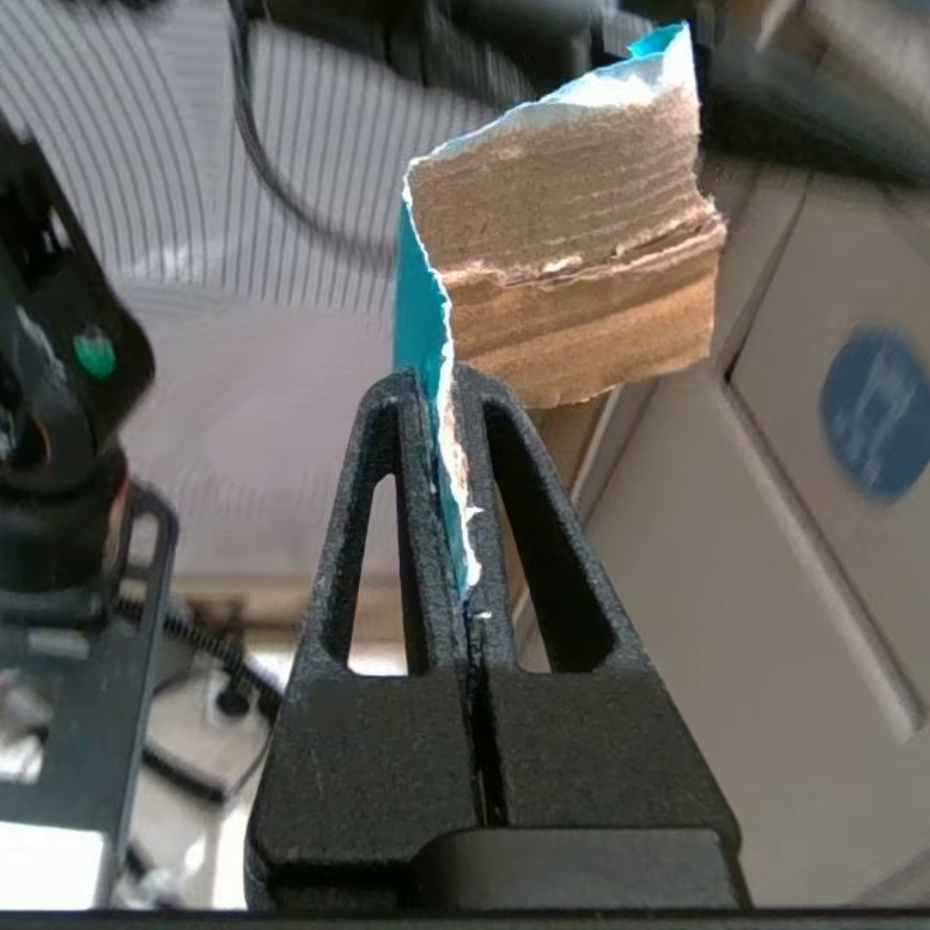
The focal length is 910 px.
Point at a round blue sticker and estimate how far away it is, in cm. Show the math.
Position in the image: (878, 397)
Edges: (847, 341), (912, 486)
Apparent span = √((912 - 847)² + (486 - 341)²) = 159 px
Actual span ≈ 10.2 cm
Depth = focal length · actual span / apparent span = 910 · 10.2 / 159 = 58.4 cm
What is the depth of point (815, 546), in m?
0.61
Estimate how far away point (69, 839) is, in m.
0.43
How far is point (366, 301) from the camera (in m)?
0.83
